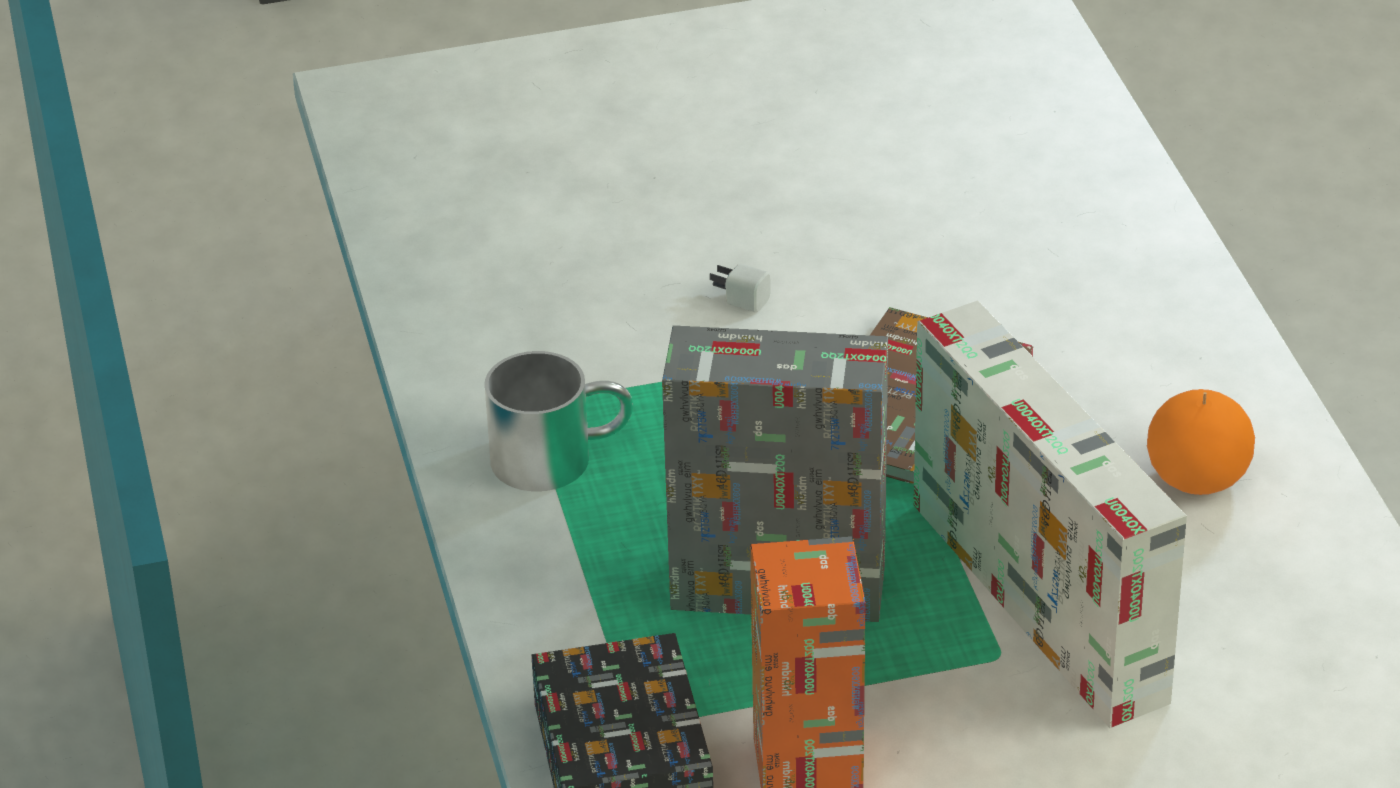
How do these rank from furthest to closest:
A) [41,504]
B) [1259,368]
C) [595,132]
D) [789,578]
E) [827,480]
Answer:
[41,504], [595,132], [1259,368], [827,480], [789,578]

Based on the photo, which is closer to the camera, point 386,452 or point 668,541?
point 668,541

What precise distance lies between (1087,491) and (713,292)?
56.8cm

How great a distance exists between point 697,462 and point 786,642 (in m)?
0.209

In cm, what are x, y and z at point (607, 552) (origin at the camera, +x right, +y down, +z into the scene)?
(-7.0, 12.0, 272.5)

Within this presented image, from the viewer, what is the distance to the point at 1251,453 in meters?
2.735

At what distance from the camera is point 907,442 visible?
279.7cm

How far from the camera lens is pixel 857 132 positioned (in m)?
3.148

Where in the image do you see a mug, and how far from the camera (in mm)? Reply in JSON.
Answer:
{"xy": [544, 419], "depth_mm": 2737}

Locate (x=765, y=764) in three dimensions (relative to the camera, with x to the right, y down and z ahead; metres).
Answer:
(0.045, 0.257, 2.488)

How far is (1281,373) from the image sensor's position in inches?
113.18

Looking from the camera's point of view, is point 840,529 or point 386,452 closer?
point 840,529

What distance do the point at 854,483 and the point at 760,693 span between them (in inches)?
7.70

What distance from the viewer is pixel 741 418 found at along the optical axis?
2548mm

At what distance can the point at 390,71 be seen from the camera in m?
3.239

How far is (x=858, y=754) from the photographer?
249.0 cm

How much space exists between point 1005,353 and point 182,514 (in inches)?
52.76

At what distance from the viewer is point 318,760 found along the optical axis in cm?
342.4
